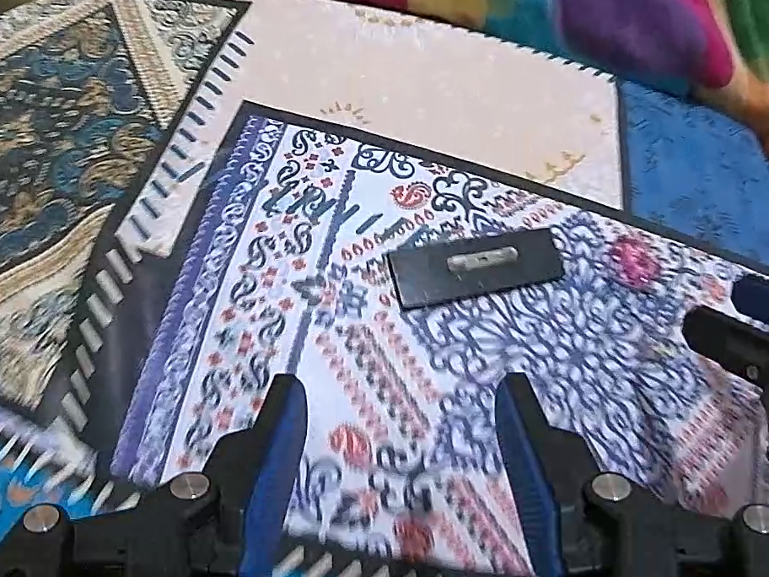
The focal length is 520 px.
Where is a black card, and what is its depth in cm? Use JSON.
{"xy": [432, 275], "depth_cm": 21.0}
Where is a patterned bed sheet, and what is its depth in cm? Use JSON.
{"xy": [33, 256], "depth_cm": 18.3}
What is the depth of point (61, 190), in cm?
19.7
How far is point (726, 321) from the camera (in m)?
0.159
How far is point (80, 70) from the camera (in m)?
0.233
